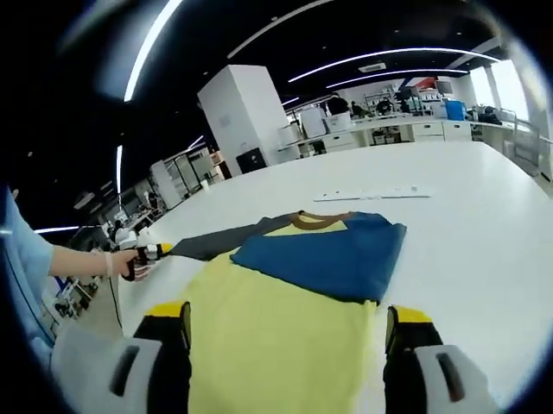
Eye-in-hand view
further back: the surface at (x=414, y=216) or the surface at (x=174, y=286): the surface at (x=174, y=286)
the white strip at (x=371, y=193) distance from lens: 39.0cm
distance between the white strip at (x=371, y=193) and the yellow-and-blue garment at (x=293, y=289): 29.4cm
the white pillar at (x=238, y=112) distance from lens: 241.1cm
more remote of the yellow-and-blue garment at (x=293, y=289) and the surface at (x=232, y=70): the surface at (x=232, y=70)
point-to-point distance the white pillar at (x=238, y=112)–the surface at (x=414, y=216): 289.5cm
